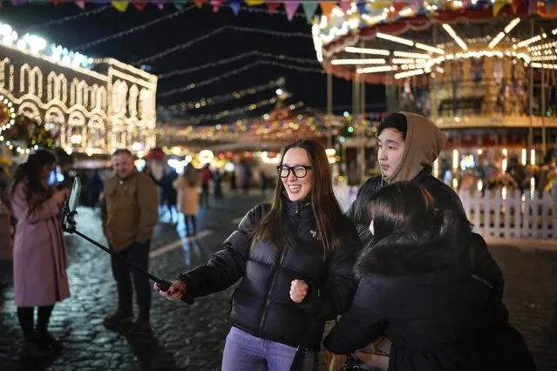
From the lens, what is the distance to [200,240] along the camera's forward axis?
13.0m

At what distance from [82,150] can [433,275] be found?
29.8 metres

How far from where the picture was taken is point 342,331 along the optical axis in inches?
92.5

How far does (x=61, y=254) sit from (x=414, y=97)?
16882 millimetres

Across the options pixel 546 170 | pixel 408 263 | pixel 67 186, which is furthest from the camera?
pixel 546 170

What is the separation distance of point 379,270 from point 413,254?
5.4 inches

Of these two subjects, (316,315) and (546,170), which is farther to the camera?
(546,170)

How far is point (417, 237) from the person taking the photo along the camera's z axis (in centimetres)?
217

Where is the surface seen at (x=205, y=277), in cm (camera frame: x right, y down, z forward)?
(-36, 45, 289)

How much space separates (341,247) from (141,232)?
3553 mm

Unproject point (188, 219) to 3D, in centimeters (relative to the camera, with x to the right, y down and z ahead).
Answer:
(-229, 86, 1507)

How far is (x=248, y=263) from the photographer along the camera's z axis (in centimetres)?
287

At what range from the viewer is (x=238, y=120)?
151ft

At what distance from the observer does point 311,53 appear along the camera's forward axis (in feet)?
82.6

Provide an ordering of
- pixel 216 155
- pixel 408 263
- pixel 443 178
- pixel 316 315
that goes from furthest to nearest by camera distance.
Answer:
pixel 216 155
pixel 443 178
pixel 316 315
pixel 408 263

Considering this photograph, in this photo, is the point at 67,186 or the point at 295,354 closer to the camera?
the point at 295,354

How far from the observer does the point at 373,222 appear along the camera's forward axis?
232 cm

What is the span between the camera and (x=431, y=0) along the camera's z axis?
1024cm

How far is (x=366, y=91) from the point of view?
156 feet

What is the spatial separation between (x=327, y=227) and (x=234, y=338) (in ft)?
2.26

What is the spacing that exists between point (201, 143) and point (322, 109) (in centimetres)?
1422

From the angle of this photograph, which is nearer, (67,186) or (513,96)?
(67,186)

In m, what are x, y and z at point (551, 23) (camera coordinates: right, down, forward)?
(6.29, -3.73, 13.62)
